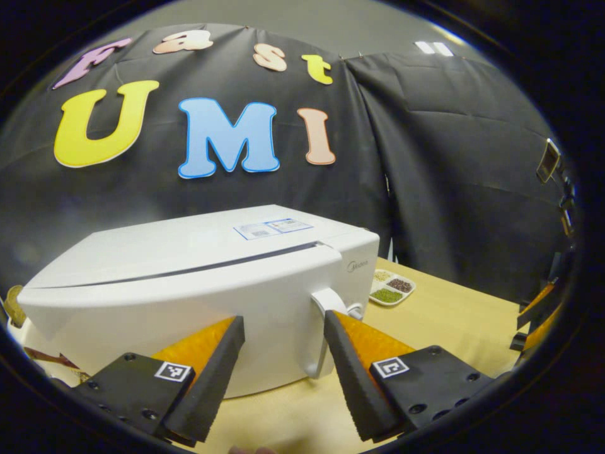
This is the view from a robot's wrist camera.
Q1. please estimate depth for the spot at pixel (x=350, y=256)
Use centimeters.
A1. 20.4

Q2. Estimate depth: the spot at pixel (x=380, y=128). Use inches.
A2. 38.3

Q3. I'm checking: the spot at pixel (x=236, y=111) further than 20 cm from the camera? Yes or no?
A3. yes

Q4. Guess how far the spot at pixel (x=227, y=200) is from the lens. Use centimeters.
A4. 62.6

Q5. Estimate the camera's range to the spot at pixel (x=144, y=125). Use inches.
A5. 15.4

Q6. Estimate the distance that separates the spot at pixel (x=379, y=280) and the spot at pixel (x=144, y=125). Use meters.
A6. 0.910

